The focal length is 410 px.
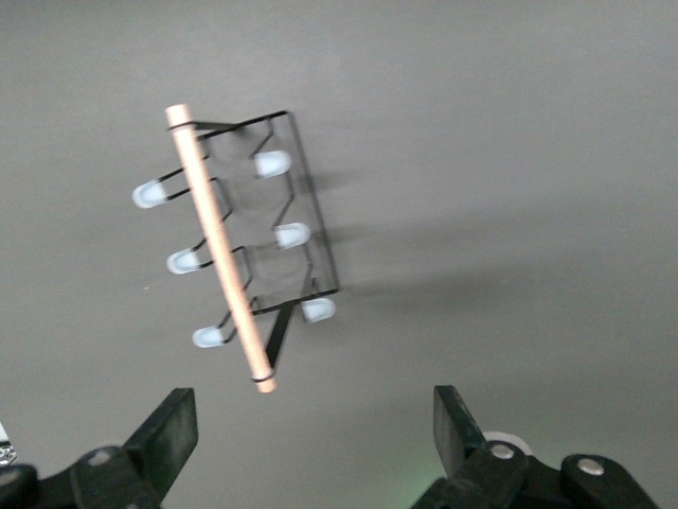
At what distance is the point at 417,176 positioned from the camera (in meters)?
0.49

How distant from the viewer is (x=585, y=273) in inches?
20.51

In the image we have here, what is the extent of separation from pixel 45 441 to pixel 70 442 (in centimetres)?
3.6

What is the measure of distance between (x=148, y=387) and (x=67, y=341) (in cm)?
12.2

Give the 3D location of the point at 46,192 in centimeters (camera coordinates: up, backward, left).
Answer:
(8.0, -49.1, 35.7)

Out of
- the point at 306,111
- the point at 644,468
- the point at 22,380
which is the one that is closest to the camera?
the point at 306,111

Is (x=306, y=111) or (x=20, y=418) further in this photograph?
(x=20, y=418)

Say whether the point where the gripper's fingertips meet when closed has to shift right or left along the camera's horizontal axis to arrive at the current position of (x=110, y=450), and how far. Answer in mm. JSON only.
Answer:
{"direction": "left", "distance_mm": 52}

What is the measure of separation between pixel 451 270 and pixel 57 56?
51.7 cm

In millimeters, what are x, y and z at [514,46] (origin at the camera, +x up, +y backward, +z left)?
(235, -449, -190)

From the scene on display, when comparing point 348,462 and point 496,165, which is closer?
point 496,165

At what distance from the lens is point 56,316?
1.755 ft

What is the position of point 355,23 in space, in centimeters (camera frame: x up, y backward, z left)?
(25.5, -44.3, -1.4)

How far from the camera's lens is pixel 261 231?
507mm

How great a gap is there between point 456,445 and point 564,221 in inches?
18.14

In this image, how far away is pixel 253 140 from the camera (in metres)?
0.48

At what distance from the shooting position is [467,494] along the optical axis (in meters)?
0.08

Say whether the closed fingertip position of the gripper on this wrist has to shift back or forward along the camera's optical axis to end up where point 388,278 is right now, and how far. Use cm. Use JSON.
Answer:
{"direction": "forward", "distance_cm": 35.8}

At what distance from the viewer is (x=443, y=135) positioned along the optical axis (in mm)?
475

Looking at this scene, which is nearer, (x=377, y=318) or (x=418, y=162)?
(x=418, y=162)

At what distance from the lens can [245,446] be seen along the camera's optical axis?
593 mm

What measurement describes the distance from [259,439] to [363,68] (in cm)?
51.2

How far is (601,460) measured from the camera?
0.10 m

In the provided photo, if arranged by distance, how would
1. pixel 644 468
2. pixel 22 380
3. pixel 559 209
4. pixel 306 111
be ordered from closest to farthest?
pixel 306 111 < pixel 559 209 < pixel 22 380 < pixel 644 468

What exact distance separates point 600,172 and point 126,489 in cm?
55.5

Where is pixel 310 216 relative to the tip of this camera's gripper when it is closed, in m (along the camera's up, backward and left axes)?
(0.114, -0.337, 0.028)

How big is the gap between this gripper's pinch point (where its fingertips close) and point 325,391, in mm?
421
